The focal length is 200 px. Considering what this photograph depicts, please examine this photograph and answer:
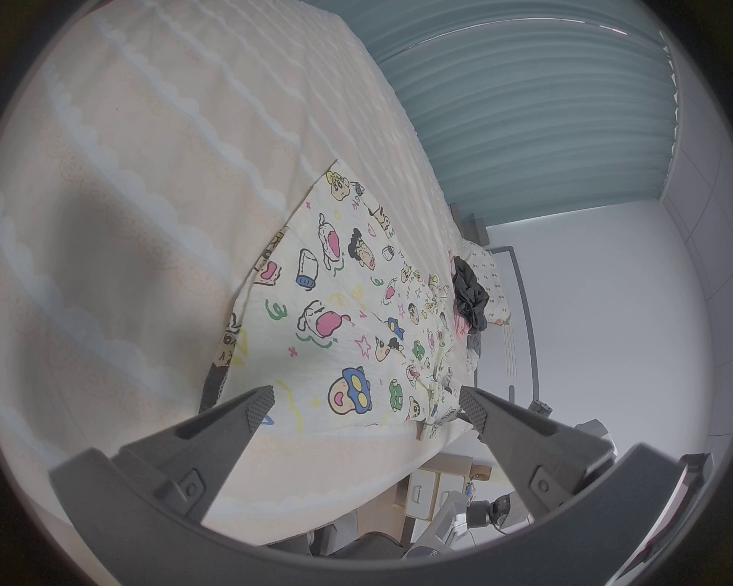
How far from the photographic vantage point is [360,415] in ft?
0.500

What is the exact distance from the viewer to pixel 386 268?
0.314 m

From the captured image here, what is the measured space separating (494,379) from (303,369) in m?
1.537

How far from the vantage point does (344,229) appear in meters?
0.234

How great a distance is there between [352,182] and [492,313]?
1.397 m

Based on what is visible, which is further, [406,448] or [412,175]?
[412,175]

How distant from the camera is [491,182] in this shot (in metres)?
1.306

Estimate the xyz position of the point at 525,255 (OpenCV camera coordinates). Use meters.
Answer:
(1.395, -0.325, 1.431)

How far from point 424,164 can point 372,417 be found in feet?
3.405

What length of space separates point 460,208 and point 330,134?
5.856 feet

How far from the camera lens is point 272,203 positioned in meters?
0.152

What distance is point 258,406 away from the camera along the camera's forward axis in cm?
7.4

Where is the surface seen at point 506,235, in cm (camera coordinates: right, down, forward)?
(133.9, -54.6, 161.8)

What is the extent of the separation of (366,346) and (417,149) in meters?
0.980

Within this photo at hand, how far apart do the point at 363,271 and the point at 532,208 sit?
205.6cm

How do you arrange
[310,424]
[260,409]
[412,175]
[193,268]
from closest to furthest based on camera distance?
[260,409]
[193,268]
[310,424]
[412,175]

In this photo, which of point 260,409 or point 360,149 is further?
point 360,149

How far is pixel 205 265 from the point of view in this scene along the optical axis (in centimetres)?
10.3

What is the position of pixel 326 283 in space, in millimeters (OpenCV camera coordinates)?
(-36, -8, 181)

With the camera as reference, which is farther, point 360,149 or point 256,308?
point 360,149

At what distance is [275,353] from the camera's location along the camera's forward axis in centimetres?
11.7

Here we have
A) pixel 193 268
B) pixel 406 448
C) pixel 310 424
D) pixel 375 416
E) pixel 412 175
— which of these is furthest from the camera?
pixel 412 175

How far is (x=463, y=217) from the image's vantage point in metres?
1.765
